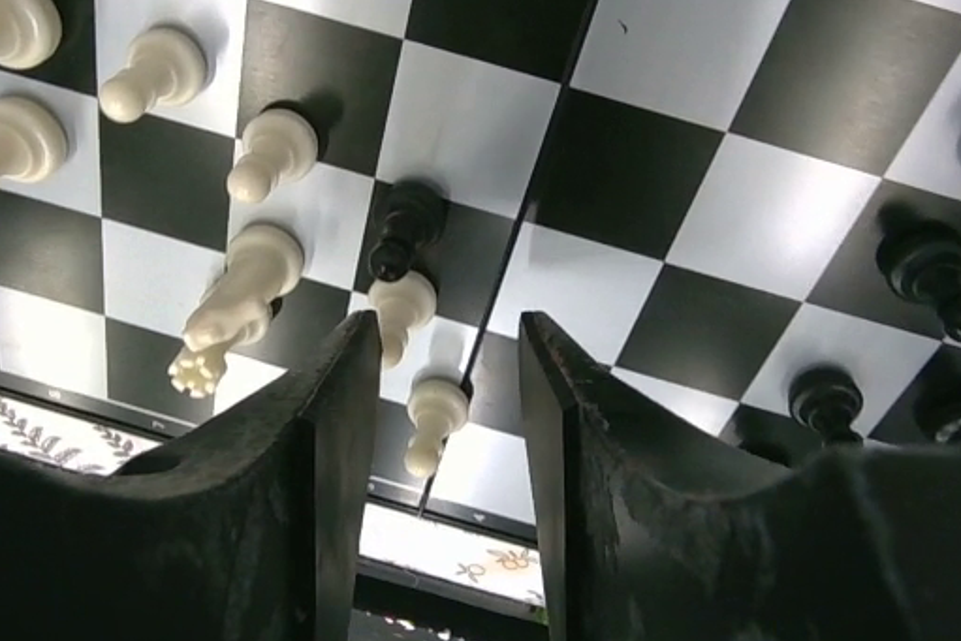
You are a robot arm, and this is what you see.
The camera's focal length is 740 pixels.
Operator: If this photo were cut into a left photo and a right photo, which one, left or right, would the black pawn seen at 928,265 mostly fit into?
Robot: right
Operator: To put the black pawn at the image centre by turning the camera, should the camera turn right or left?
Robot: right
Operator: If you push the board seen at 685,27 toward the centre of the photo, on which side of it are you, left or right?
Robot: right
